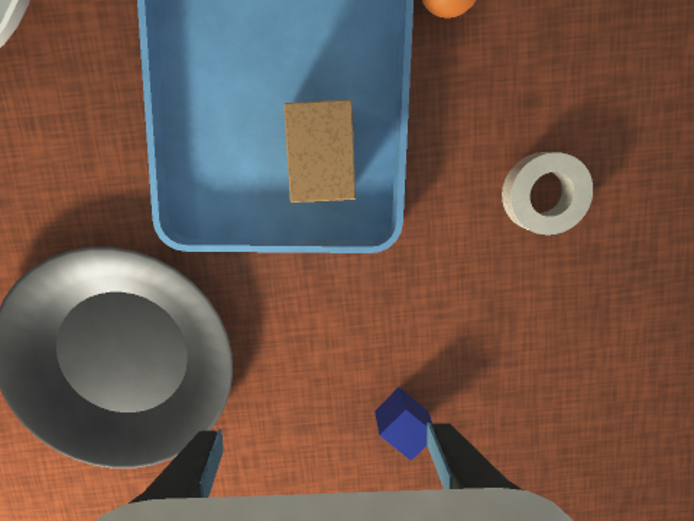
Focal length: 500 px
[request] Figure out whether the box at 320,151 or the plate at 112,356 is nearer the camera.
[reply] the box
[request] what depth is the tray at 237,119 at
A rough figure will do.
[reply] roughly 359mm
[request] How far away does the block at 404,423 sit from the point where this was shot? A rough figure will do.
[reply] roughly 385mm
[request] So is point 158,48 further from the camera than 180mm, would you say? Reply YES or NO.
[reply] YES
